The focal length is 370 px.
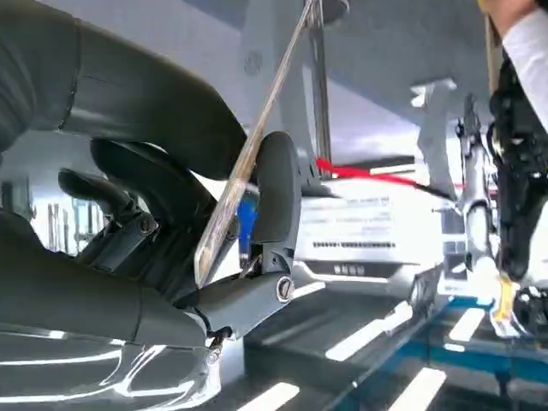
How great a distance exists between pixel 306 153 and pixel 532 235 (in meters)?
1.059

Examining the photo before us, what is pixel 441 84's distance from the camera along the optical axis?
320.2 cm

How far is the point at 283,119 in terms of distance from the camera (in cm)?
131.7

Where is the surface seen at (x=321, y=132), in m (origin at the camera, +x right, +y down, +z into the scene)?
(0.237, -0.369, 1.886)

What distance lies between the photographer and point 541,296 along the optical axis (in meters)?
1.723

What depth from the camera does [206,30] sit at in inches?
83.28

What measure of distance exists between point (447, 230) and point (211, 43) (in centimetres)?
615.5

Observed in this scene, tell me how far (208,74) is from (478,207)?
1.998 m

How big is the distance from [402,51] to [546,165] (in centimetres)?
129.8

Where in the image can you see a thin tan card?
(247, 163)

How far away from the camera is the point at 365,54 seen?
8.384ft

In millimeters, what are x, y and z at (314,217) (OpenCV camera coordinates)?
(921, 288, 8566)

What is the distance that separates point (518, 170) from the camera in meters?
1.692

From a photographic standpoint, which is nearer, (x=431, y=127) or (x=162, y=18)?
(x=162, y=18)

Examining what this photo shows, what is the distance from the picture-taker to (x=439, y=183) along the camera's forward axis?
10.597ft

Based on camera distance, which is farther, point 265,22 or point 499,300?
point 499,300

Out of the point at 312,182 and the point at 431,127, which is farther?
the point at 431,127

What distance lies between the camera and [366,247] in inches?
308.61
